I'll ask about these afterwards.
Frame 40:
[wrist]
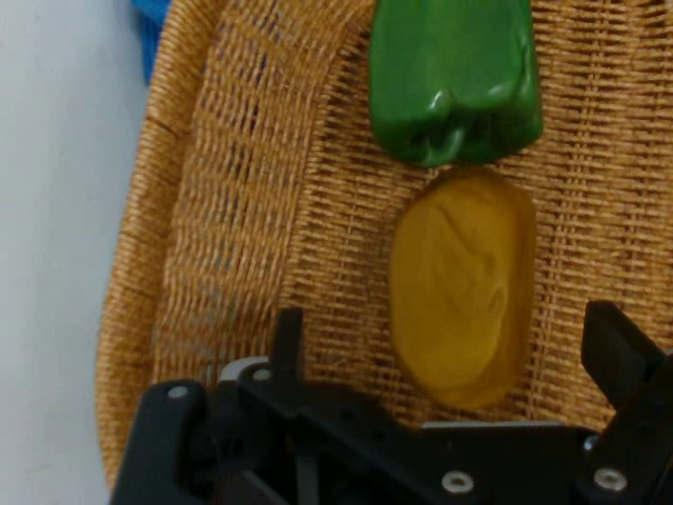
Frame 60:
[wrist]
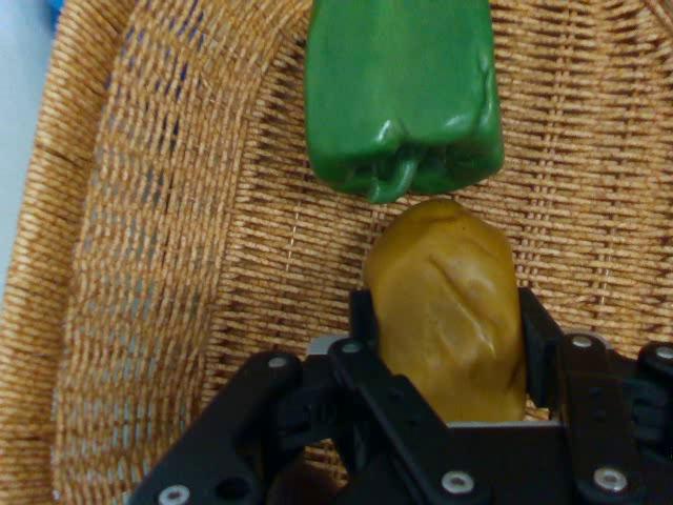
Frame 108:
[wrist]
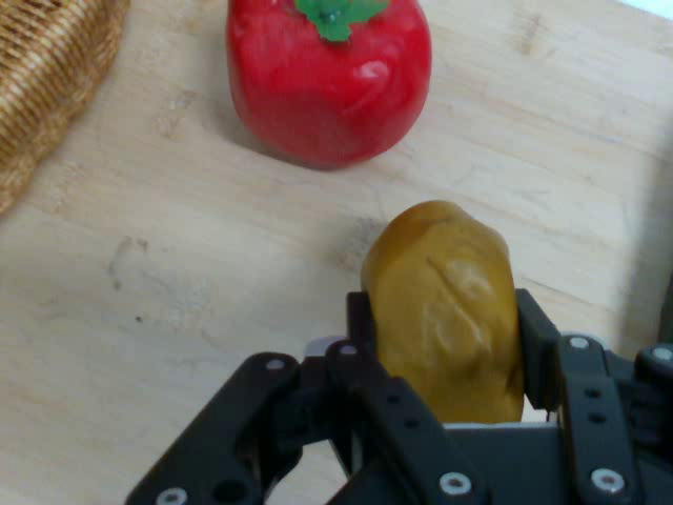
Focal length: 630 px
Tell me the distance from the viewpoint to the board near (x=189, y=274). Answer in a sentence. Along the camera's viewing axis, the board near (x=189, y=274) is 244 mm out.
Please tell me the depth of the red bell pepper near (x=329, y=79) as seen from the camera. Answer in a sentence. Measured from the camera, the red bell pepper near (x=329, y=79) is 212 mm away.
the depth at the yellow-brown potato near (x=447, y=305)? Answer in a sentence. From the look of it, the yellow-brown potato near (x=447, y=305) is 169 mm from the camera.
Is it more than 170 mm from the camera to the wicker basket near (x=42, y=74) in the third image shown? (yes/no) Yes
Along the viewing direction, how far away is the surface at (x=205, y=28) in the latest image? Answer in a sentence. Looking through the camera, the surface at (x=205, y=28) in the latest image is about 275 mm away.
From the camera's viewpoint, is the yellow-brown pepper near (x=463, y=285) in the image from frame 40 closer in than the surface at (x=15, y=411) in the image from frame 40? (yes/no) Yes
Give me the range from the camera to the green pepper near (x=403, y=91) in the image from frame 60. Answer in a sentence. The green pepper near (x=403, y=91) in the image from frame 60 is at a depth of 191 mm.
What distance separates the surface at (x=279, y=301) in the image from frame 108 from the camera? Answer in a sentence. From the look of it, the surface at (x=279, y=301) in the image from frame 108 is 243 mm from the camera.
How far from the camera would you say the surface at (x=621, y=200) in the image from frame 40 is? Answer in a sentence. The surface at (x=621, y=200) in the image from frame 40 has a depth from the camera of 259 mm.
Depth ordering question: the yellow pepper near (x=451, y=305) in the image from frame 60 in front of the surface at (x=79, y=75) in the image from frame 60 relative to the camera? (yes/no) Yes
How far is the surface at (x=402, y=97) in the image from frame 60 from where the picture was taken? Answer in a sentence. Seen from the camera, the surface at (x=402, y=97) in the image from frame 60 lies at a depth of 191 mm.
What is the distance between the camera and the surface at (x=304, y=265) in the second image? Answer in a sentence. The distance from the camera to the surface at (x=304, y=265) in the second image is 252 mm.
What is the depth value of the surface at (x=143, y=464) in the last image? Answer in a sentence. The distance from the camera to the surface at (x=143, y=464) in the last image is 225 mm.
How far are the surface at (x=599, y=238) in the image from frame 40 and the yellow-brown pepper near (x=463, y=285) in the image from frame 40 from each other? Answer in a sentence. The distance of the surface at (x=599, y=238) in the image from frame 40 from the yellow-brown pepper near (x=463, y=285) in the image from frame 40 is about 77 mm.
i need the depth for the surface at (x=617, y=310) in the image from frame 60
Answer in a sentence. The surface at (x=617, y=310) in the image from frame 60 appears at a camera distance of 227 mm.
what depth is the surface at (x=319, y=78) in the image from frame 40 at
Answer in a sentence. The distance from the camera to the surface at (x=319, y=78) in the image from frame 40 is 300 mm.
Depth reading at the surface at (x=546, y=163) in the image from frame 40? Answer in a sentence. From the look of it, the surface at (x=546, y=163) in the image from frame 40 is 269 mm from the camera.
